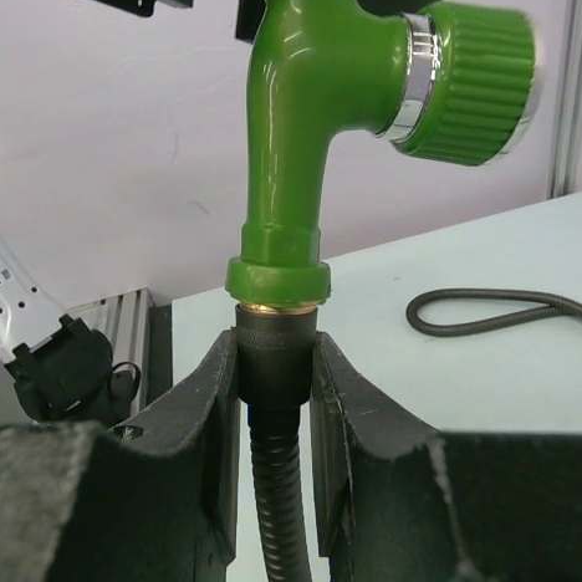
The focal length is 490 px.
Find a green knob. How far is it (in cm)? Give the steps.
Pixel: (470, 96)
Edge pixels: (406, 72), (537, 97)
Size in the image = √((537 - 406)² + (97 - 72)²) = 133 px
Real size ≈ 3.3 cm
Depth = focal length · real size / size in the image = 490 · 3.3 / 133 = 12.2 cm
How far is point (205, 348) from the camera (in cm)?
64.4
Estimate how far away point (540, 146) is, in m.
0.806
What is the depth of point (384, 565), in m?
0.061
